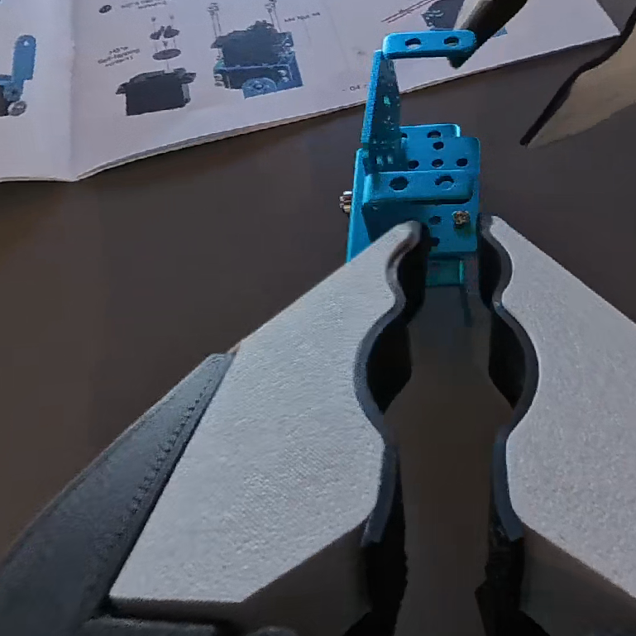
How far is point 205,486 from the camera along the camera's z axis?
0.081m

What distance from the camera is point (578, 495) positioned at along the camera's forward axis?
0.071 meters

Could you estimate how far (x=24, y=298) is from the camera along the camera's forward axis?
0.765 ft

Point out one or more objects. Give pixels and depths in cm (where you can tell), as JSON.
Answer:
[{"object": "open instruction booklet", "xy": [76, 7], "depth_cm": 31.2}, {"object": "blue metal bracket assembly", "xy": [419, 171]}]

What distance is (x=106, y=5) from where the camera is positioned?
30.8 centimetres

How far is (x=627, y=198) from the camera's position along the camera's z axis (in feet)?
0.642

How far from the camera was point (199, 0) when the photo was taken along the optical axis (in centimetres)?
29.7
